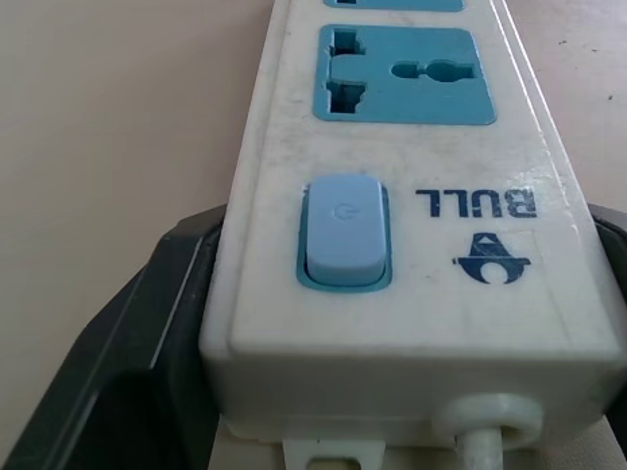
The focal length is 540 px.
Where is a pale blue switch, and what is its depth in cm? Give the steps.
Location: (347, 224)
Opposite edges: (306, 230), (386, 230)
Apparent size = 386 - 306 = 80 px
Physical size ≈ 1.1 cm
Depth = focal length · physical size / apparent size = 540 · 1.1 / 80 = 7.4 cm
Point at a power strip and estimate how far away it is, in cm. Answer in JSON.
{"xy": [415, 290], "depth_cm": 6.9}
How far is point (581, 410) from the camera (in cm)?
7.3
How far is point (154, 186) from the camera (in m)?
0.128
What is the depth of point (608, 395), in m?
0.070
